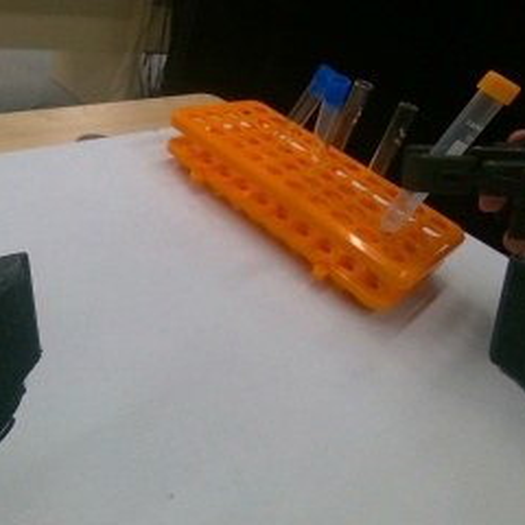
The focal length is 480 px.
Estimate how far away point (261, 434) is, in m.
0.244
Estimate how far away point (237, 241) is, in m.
0.372
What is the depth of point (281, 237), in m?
0.371
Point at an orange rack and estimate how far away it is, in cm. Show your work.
Location: (305, 191)
Opposite edges: (173, 115), (424, 275)
Apparent span = sqrt((424 - 173)**2 + (275 - 115)**2) = 298 px
Real span ~ 24.0 cm
Distance = focal length * real span / apparent span = 480 * 24.0 / 298 = 38.7 cm
